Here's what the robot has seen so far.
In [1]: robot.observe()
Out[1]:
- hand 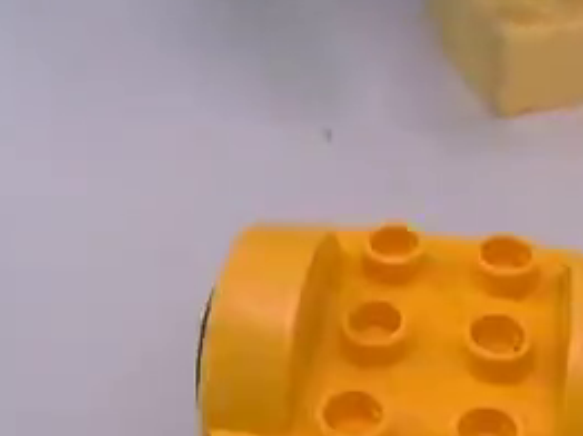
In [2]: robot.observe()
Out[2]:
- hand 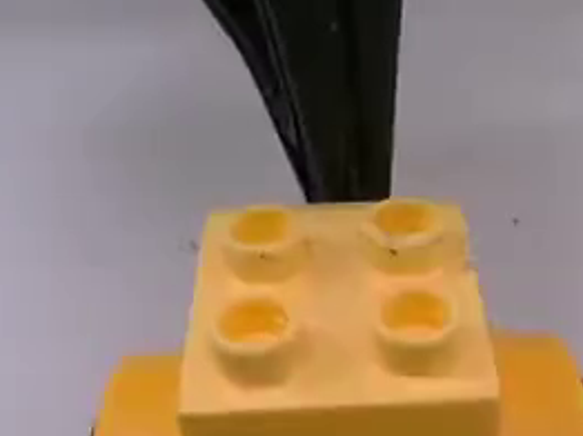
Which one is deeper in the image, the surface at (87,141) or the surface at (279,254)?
the surface at (87,141)
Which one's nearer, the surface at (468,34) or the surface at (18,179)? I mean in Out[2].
the surface at (18,179)
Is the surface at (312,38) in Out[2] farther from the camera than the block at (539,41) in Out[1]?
no
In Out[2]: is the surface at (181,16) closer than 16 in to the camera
yes
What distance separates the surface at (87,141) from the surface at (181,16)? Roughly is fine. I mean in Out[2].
about 3 in
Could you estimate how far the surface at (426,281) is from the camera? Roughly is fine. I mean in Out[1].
about 5 in
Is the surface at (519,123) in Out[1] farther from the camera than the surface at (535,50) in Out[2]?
no
